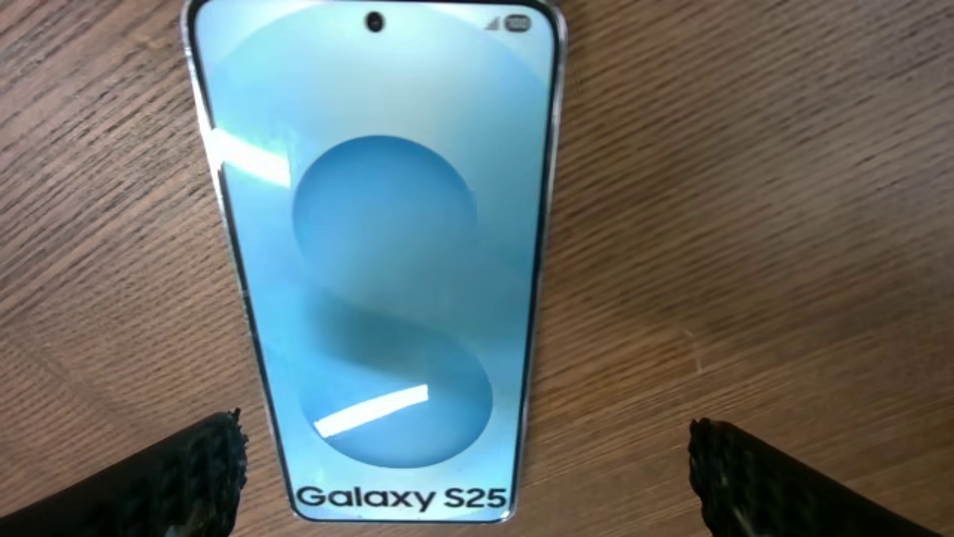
Prompt: Forward gap along the tool axis between gripper tips and the phone at x=379, y=103? Answer in metres. Return JSON.
Response: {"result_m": 0.028}

Prompt: How far left or right of the fingertips is the phone at x=379, y=103? Answer in metres. Return JSON. Count right as positive.
Response: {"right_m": -0.018}

